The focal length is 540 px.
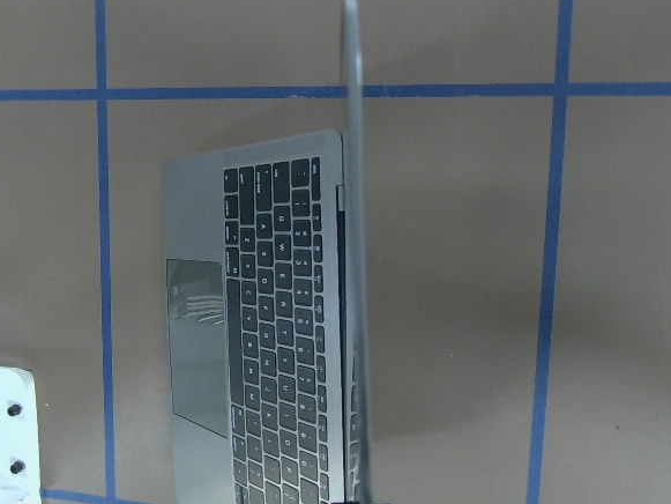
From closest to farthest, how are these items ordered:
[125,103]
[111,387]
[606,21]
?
[606,21] → [125,103] → [111,387]

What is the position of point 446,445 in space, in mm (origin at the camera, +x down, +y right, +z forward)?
(166, 95, 464)

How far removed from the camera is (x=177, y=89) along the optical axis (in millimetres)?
478

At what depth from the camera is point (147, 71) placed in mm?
482

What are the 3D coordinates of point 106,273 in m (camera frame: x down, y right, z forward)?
(0.020, -0.219, 0.509)

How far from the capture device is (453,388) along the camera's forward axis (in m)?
0.460

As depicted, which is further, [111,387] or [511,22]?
[111,387]

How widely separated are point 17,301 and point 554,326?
0.504 m

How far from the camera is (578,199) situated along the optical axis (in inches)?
16.86

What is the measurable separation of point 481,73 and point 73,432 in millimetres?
510

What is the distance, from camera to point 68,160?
1.654 feet

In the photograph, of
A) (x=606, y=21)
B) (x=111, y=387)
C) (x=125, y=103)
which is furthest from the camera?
(x=111, y=387)

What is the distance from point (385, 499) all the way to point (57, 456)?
333 millimetres

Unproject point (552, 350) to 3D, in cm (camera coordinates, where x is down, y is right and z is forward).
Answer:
(8.1, 17.8, 44.3)

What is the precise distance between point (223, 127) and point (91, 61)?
0.469 ft

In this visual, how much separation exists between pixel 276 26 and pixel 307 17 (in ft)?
0.091

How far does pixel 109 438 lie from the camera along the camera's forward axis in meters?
0.527

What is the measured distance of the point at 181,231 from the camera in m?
0.488

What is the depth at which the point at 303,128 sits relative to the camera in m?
0.461

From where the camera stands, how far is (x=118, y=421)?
0.523m

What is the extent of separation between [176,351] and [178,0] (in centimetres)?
31.9

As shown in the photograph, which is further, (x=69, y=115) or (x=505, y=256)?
(x=69, y=115)
